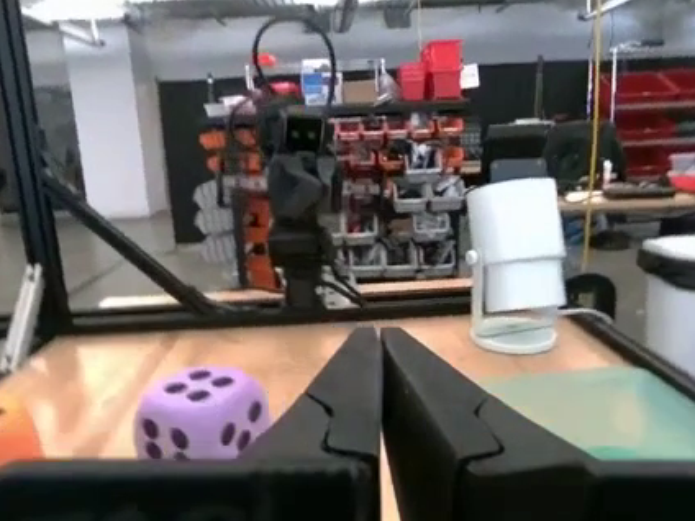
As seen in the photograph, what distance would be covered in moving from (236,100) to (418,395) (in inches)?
109.47

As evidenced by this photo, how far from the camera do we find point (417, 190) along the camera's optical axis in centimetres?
237.4

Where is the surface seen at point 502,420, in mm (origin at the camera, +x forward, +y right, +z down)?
(67, 19, 20)

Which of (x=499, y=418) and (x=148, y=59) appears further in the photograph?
(x=148, y=59)

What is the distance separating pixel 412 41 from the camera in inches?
185.53

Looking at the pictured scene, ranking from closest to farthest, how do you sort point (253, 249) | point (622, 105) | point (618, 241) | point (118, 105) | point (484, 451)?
point (484, 451) < point (253, 249) < point (618, 241) < point (622, 105) < point (118, 105)

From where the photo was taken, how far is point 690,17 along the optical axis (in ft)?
15.495

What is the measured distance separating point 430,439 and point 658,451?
0.452m

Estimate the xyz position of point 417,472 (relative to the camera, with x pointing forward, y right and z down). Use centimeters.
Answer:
(7.6, 1.0, 3.0)

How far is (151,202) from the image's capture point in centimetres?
499.6

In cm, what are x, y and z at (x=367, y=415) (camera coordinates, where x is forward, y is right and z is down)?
(6.8, 0.3, 2.0)

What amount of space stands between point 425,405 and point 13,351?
72.7 centimetres

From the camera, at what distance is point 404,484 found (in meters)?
0.083

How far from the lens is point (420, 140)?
91.50 inches

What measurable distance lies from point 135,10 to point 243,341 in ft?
16.065

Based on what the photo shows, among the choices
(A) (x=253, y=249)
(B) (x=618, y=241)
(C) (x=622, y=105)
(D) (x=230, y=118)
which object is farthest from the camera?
(C) (x=622, y=105)

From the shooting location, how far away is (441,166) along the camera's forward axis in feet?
7.684

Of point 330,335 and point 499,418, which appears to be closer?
point 499,418

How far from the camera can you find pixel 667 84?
14.251ft

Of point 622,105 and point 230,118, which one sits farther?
point 622,105

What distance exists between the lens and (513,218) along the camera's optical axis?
60.6 cm

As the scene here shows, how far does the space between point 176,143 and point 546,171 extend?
9.700 feet

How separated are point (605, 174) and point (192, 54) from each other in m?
3.704
